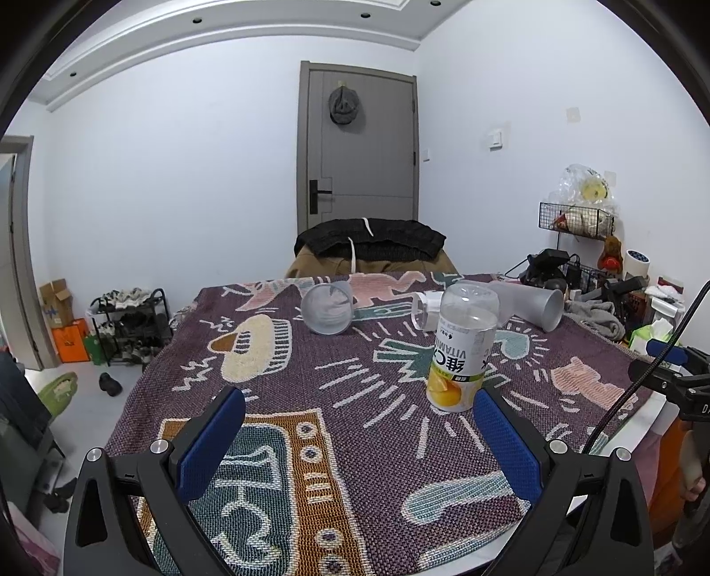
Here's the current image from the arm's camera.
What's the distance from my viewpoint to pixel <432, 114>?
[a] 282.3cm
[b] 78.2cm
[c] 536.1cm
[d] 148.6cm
[d]
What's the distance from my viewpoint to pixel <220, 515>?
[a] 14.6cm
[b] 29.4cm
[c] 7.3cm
[a]
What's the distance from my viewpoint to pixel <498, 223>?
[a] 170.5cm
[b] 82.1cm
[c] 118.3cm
[c]
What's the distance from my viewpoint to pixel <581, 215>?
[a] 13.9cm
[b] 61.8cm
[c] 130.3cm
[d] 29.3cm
[b]
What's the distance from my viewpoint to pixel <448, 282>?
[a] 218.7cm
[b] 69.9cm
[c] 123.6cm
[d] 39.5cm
[b]
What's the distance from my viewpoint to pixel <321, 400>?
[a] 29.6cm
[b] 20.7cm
[a]
